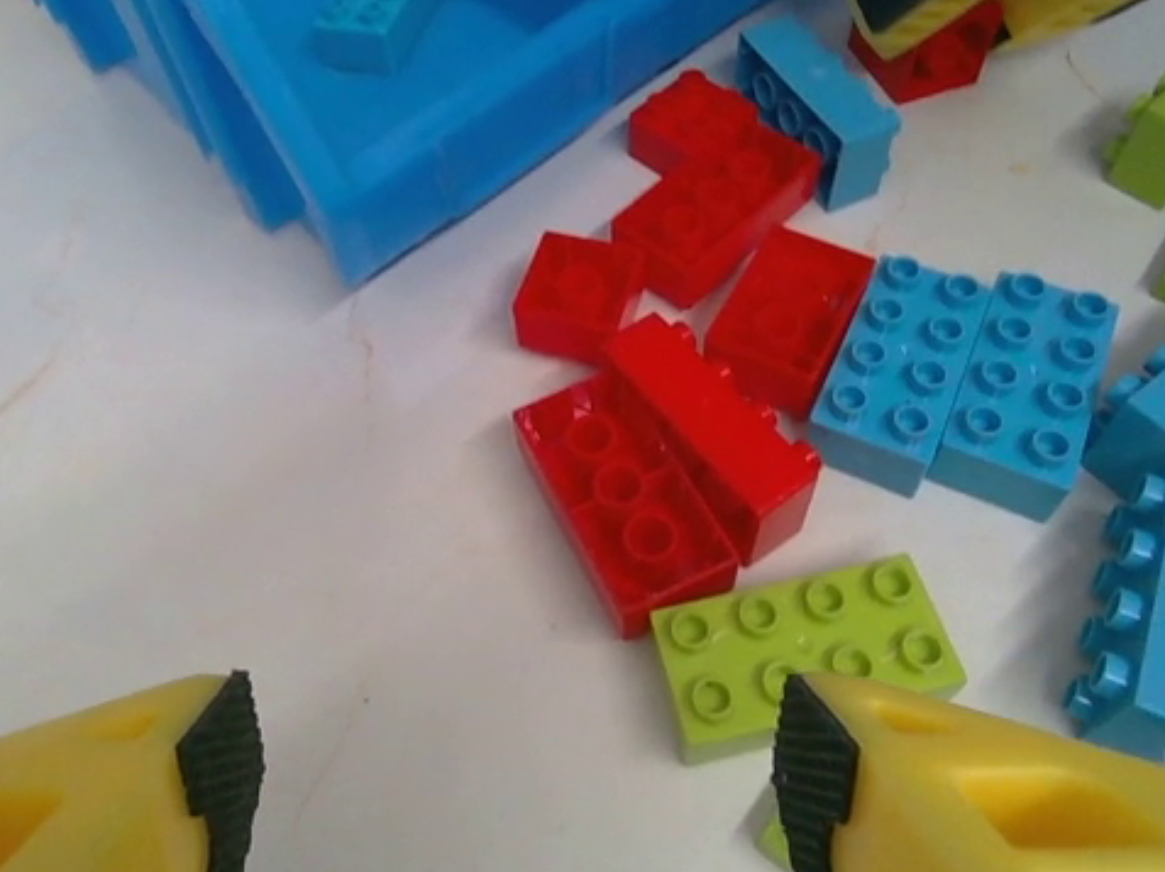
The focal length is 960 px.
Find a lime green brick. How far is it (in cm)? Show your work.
Pixel: (863, 621)
Edges: (670, 688), (937, 621)
Size in pixels = √((937 - 670)² + (688 - 621)²) = 275 px
True size ≈ 6.3 cm
Distance from the camera = focal length × true size / size in pixels = 960 × 6.3 / 275 = 22.0 cm
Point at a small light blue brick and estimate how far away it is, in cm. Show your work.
Pixel: (882, 409)
Edges: (844, 350), (955, 393)
Size in pixels = √((955 - 844)² + (393 - 350)²) = 119 px
True size ≈ 3.1 cm
Distance from the camera = focal length × true size / size in pixels = 960 × 3.1 / 119 = 25.0 cm
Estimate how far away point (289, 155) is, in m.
0.257
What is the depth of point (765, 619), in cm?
22.0
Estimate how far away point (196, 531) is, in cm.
27.3
